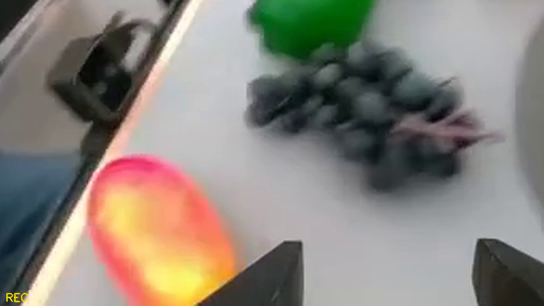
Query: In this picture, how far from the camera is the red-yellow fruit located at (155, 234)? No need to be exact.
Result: 24 cm
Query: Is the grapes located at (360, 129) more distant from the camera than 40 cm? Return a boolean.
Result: false
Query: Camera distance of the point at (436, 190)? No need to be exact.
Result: 26 cm
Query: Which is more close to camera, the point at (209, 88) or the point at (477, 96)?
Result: the point at (477, 96)
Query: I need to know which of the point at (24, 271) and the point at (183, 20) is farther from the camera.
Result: the point at (183, 20)
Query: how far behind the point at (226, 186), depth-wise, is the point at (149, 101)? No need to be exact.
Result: 7 cm
